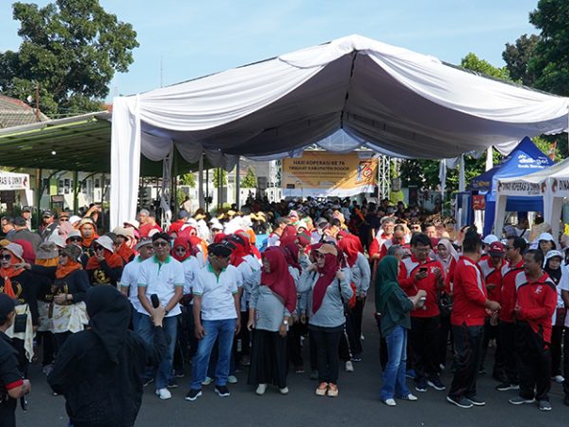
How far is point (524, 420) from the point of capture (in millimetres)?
5863

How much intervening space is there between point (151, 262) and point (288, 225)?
127 inches

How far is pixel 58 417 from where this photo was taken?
19.1ft

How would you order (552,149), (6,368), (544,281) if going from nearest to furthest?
(6,368) → (544,281) → (552,149)

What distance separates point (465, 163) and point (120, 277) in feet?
71.7

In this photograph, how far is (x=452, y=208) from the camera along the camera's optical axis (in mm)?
20284

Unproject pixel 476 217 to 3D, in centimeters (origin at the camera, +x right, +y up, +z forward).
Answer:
(456, -9, 1540)

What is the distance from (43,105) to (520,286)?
117ft

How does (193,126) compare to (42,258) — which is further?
(193,126)

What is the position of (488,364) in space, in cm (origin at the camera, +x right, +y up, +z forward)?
(250, -185, 794)

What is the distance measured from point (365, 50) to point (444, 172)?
50.6ft

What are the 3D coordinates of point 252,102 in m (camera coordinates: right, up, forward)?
(-0.53, 1.87, 10.82)

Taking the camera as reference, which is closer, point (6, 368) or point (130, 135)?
point (6, 368)

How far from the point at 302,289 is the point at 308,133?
15169 millimetres

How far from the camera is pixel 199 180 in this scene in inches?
765

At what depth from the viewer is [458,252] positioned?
8738mm

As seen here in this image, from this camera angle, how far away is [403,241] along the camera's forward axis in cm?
902

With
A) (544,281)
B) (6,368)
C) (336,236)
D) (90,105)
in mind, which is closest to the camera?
(6,368)

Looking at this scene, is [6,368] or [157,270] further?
[157,270]

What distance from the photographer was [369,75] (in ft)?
40.4

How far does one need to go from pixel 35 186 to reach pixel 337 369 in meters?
25.9

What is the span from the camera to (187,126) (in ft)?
35.6

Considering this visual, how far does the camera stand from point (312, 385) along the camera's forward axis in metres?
6.90
